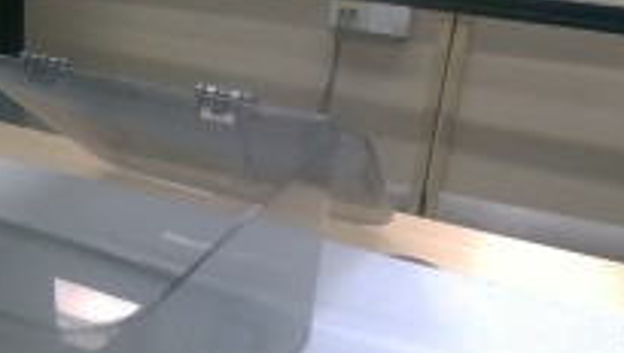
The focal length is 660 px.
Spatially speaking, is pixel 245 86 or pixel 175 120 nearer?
pixel 175 120

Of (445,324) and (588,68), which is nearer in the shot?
(445,324)

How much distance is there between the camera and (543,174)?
4.855 feet

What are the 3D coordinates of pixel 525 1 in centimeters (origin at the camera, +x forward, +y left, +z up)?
(100.9, -31.3, 26.0)

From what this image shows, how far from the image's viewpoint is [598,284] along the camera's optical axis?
413 millimetres

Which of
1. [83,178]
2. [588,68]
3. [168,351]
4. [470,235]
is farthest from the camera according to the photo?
[588,68]

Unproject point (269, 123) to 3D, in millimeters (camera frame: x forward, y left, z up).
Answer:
(294, 19, 24)

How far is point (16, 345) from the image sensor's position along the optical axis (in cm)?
14.9

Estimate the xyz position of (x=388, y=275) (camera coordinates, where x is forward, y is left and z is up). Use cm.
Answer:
(35.8, -4.0, -5.3)

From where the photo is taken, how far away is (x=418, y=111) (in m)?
1.485

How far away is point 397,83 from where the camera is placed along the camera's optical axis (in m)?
1.468

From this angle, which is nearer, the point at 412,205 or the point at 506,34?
the point at 506,34

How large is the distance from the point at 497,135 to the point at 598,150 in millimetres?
201

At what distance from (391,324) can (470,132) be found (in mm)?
1219

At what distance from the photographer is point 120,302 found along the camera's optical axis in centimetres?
31.2

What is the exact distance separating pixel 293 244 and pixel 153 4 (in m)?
1.422

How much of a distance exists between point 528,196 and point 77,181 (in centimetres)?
130.6

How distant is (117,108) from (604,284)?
30.4cm

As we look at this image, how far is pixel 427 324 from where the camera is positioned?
1.056ft

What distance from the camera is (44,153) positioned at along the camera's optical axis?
1.146 feet

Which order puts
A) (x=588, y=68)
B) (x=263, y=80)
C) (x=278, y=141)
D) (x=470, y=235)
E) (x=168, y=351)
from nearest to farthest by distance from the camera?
1. (x=168, y=351)
2. (x=278, y=141)
3. (x=470, y=235)
4. (x=588, y=68)
5. (x=263, y=80)

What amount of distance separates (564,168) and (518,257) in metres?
1.103

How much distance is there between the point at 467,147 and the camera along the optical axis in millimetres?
1502
